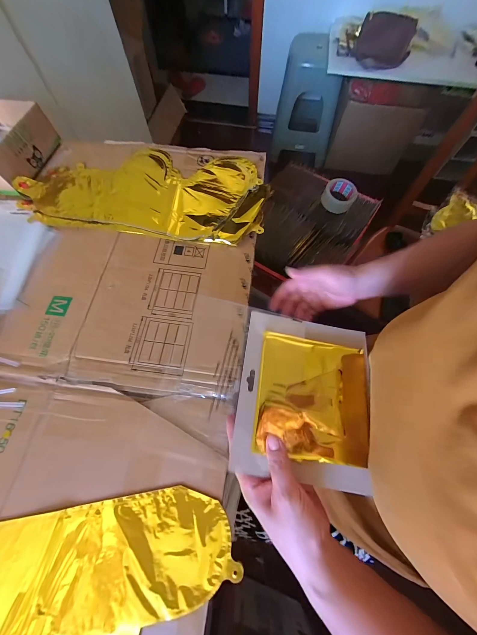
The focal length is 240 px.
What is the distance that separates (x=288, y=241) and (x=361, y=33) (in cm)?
146.7

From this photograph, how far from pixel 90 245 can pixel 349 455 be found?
49.1cm

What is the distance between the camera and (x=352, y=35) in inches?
51.58

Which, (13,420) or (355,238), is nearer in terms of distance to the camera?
(13,420)

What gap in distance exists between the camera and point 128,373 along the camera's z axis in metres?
0.332

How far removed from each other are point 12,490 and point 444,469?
44.4cm

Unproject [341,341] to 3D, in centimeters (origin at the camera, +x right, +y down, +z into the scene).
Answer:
(14.1, 3.3, 32.3)

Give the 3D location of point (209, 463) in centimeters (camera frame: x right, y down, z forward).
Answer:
(-3.6, 18.2, 29.3)

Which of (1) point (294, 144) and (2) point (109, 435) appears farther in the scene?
(1) point (294, 144)

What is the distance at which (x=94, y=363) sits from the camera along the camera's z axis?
33.7 cm

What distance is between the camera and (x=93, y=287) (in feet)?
1.257

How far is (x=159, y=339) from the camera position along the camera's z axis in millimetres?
353

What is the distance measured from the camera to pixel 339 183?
2.584 ft

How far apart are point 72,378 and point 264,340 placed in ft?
0.895

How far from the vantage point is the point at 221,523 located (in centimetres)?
27.8

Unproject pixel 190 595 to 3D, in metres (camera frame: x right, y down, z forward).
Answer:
(-0.050, 0.290, 0.245)

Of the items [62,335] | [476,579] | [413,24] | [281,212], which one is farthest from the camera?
[413,24]

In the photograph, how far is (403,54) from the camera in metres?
1.357

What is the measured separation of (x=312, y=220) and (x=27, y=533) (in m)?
0.887

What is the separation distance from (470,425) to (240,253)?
0.351 metres

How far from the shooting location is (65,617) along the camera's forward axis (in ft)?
0.783

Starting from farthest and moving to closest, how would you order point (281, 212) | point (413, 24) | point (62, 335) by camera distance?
point (413, 24), point (281, 212), point (62, 335)
